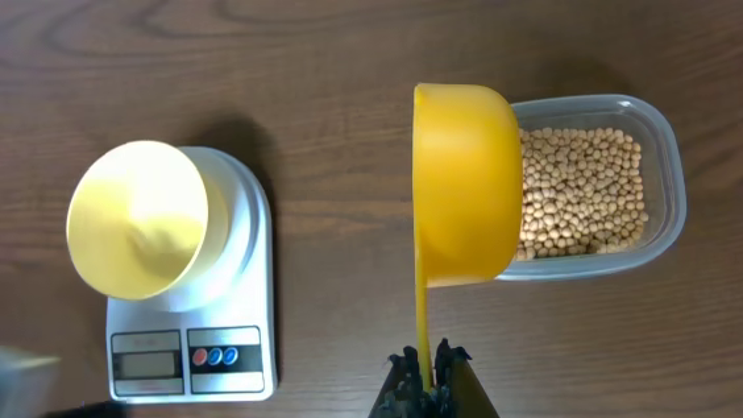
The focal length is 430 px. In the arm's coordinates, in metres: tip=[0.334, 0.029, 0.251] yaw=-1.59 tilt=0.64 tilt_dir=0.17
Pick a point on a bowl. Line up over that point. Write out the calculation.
Bowl: pixel (138, 216)
Spot straight below the gripper: (463, 339)
Error right in the image ≈ -0.268 m
Error up in the image ≈ 0.098 m
Image right, in the arm's axes = (cos(yaw), sin(yaw)) = (cos(-1.59), sin(-1.59)) = (-0.019, -1.000)
Image up, in the arm's axes = (-sin(yaw), cos(yaw)) = (1.000, -0.019)
Move = error right × image right + error up × image up = -0.268 × (-0.019, -1.000) + 0.098 × (1.000, -0.019) = (0.103, 0.266) m
Goal = tip + move = (0.334, 0.029) + (0.103, 0.266) = (0.437, 0.295) m
Distance to move = √(0.103² + 0.266²) = 0.285 m
Lined up already (within 0.02 m)? 0.285 ≥ 0.02, so no
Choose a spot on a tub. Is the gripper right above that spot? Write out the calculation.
Tub: pixel (665, 172)
Spot straight below the gripper: (463, 339)
Error right in the image ≈ 0.134 m
Error up in the image ≈ 0.110 m
Image right, in the arm's axes = (cos(yaw), sin(yaw)) = (cos(-1.59), sin(-1.59)) = (-0.019, -1.000)
Image up, in the arm's axes = (-sin(yaw), cos(yaw)) = (1.000, -0.019)
Move = error right × image right + error up × image up = 0.134 × (-0.019, -1.000) + 0.110 × (1.000, -0.019) = (0.107, -0.136) m
Goal = tip + move = (0.334, 0.029) + (0.107, -0.136) = (0.441, -0.107) m
Distance to move = √(0.107² + (-0.136)²) = 0.173 m
Lined up (within 0.02 m)? 0.173 ≥ 0.02, so no
